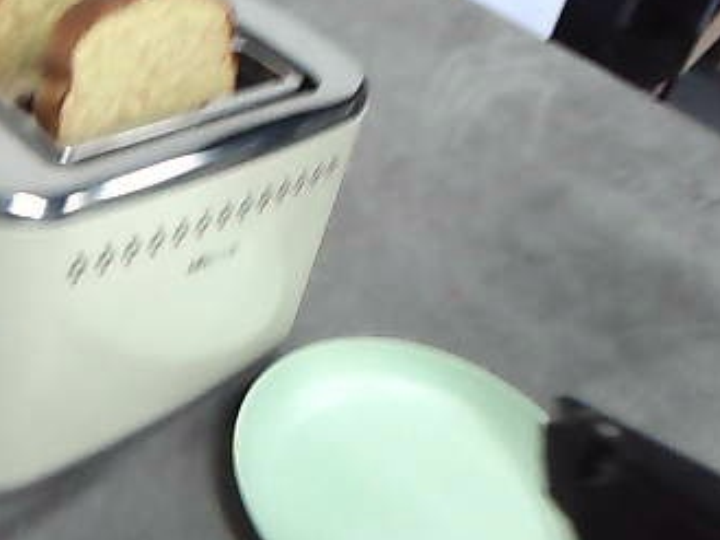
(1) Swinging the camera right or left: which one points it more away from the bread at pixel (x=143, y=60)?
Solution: right
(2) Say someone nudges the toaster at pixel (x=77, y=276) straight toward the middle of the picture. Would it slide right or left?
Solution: right
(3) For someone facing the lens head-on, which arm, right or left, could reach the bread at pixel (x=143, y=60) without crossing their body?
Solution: right
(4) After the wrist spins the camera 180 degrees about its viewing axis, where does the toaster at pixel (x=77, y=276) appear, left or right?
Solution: right
